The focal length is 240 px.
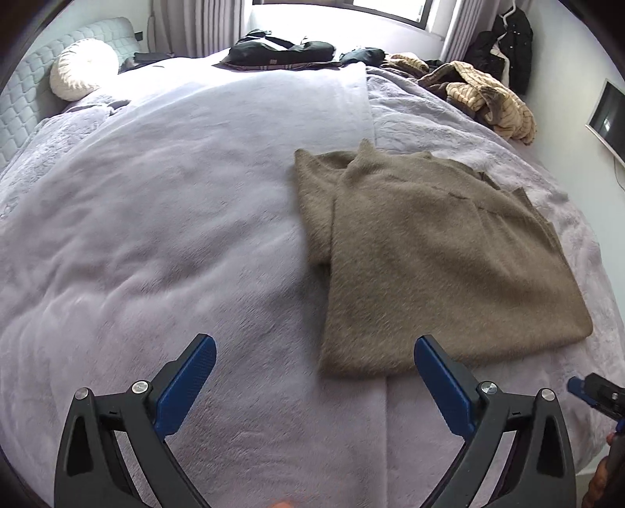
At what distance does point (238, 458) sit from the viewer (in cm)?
10.5

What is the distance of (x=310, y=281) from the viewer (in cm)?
18.0

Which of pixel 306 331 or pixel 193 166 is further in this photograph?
pixel 193 166

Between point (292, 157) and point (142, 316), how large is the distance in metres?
0.233

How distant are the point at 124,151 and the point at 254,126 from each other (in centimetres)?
19.3

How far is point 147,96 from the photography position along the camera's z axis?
36.6 centimetres

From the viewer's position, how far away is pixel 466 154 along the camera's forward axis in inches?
13.55

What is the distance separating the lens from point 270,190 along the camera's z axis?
23.2 cm

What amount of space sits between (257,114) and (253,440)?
39.0cm

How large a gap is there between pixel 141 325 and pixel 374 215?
202 millimetres

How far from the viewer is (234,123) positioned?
284mm

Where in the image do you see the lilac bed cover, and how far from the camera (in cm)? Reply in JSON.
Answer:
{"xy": [155, 233], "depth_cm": 17.7}

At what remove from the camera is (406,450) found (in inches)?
4.67

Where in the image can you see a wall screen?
(607, 117)

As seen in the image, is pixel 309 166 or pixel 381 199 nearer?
pixel 381 199

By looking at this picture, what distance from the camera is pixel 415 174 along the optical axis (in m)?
0.253

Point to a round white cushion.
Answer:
(83, 67)

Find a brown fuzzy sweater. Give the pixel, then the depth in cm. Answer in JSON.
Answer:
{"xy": [430, 257], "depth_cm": 19.3}

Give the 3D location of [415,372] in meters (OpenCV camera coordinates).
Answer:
(0.071, 0.074, 0.148)

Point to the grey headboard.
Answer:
[22,97]

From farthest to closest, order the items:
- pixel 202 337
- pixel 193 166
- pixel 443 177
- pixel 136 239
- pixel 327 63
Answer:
pixel 327 63 → pixel 443 177 → pixel 193 166 → pixel 136 239 → pixel 202 337

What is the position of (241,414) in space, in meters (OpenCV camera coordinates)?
(-0.044, 0.089, 0.121)
